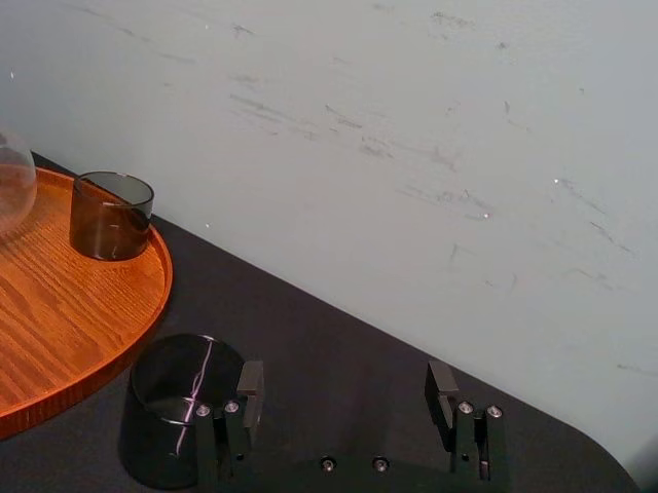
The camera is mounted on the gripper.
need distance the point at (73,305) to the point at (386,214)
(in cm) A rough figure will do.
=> 28 cm
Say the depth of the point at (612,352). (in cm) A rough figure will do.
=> 38 cm
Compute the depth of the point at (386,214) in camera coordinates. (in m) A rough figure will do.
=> 0.40 m
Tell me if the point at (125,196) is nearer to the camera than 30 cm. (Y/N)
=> N
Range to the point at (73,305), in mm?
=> 309 mm
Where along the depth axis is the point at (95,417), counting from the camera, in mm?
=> 243 mm
